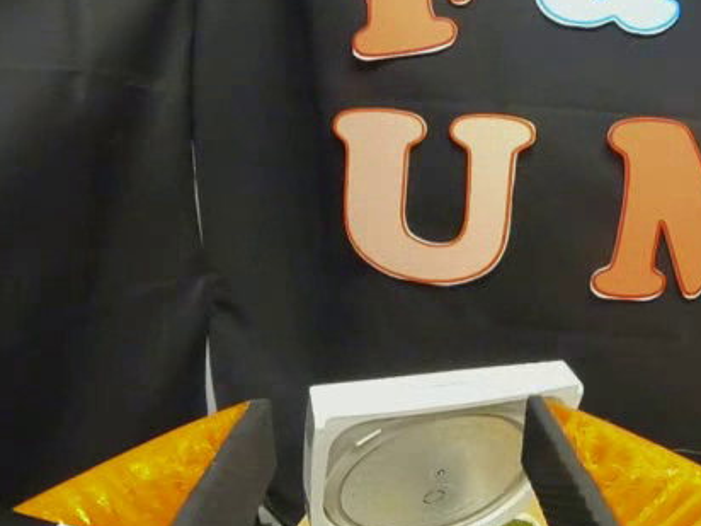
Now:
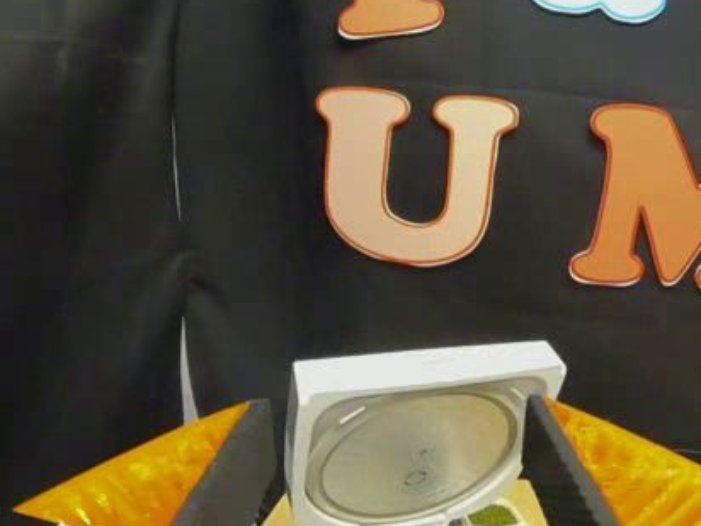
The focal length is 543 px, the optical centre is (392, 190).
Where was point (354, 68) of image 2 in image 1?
[370, 90]
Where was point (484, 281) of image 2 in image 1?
[506, 299]
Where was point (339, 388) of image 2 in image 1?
[357, 412]
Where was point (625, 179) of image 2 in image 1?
[644, 193]
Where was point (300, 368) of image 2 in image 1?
[317, 392]
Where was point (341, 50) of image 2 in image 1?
[356, 71]
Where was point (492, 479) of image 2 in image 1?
[512, 496]
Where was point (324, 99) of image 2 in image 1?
[341, 121]
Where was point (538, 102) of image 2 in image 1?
[555, 119]
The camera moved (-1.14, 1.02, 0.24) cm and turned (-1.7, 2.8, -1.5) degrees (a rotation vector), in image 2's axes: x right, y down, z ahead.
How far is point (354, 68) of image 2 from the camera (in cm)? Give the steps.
Match in image 1: (370, 90)
Lens distortion: too large to triangulate
Depth by eye ≈ 87.7 cm
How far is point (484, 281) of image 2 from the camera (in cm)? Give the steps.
Match in image 1: (506, 299)
Lens distortion: too large to triangulate
Depth by eye ≈ 84.2 cm
